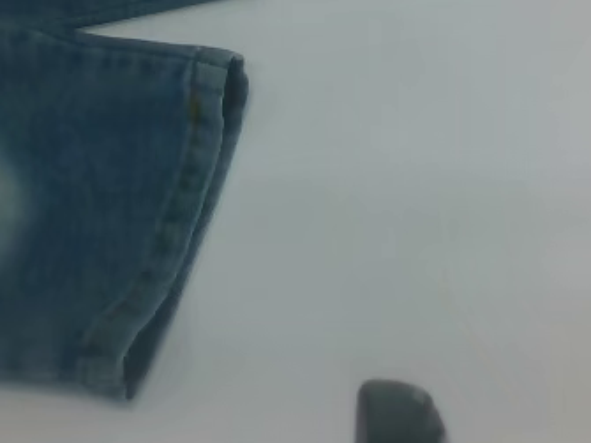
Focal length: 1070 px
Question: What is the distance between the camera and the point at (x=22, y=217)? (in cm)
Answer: approx. 48.9 cm

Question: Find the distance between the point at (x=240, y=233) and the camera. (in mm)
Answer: approx. 475 mm

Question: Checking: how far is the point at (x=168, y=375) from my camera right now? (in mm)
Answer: approx. 447 mm

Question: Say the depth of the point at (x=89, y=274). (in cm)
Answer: approx. 47.3 cm

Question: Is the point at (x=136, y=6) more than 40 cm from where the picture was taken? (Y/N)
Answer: Y

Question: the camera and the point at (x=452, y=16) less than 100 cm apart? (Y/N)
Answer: Y

